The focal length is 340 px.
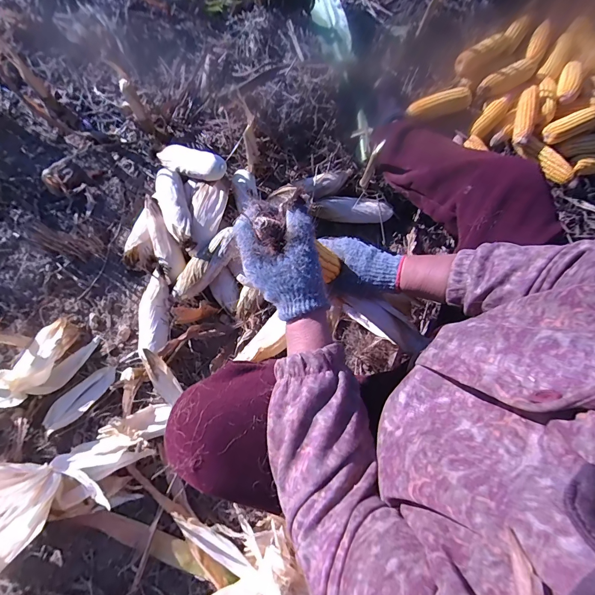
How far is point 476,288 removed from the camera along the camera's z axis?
0.42 metres

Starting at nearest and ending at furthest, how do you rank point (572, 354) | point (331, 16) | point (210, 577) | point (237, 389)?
point (572, 354), point (237, 389), point (210, 577), point (331, 16)

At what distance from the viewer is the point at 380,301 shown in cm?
50.0

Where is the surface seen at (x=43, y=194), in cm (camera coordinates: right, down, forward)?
(-67.0, -27.2, 89.6)

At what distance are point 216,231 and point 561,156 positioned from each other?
3.045 feet

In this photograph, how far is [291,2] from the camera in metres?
1.03

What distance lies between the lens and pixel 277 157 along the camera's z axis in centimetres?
93.4

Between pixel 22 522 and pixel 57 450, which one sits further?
pixel 57 450

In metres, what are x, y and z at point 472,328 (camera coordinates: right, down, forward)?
(0.151, 0.027, 0.294)

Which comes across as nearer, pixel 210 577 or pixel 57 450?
pixel 210 577

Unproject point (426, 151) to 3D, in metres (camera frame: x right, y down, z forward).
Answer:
(0.290, -0.328, 0.762)

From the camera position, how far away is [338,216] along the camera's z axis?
0.90 metres

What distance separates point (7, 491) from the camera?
0.67 m

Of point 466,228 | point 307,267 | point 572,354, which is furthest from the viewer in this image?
point 466,228

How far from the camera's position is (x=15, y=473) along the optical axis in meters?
0.71

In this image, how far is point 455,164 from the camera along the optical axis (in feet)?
2.19

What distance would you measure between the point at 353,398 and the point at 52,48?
131.3 centimetres

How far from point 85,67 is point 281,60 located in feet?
1.88

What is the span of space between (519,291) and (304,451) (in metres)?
0.30

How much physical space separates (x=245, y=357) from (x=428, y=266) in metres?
0.30

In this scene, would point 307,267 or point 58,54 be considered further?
point 58,54

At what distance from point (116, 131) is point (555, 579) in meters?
1.17

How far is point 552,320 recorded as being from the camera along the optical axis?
27.8 cm
